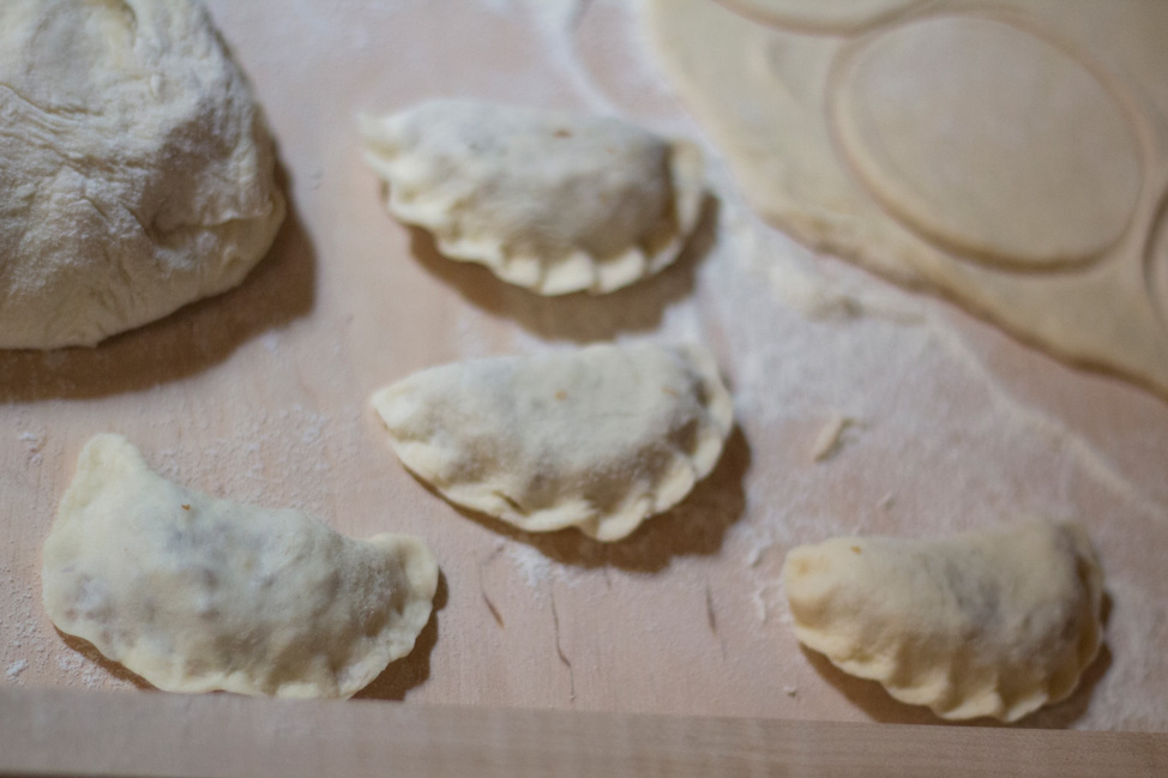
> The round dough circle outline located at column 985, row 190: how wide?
6.8 cm
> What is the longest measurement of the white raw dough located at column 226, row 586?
7.4 cm
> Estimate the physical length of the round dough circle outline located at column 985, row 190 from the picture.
9.6 cm
